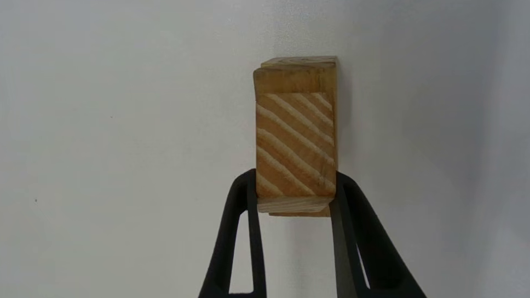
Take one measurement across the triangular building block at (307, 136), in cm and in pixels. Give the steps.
True span ≈ 2.5 cm
Edges: (256, 137), (336, 136)
Span in the image = √((336 − 256)² + (137 − 136)²) = 80 px
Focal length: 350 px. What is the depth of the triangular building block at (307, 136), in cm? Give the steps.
Depth = focal length × true span / span in the image = 350 × 2.5 / 80 = 10.9 cm
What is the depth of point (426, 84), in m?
0.154
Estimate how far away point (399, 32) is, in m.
0.147
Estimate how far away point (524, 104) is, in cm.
15.0
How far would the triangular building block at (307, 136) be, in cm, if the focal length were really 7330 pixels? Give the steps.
Depth = focal length × true span / span in the image = 7330 × 2.5 / 80 = 229.1 cm
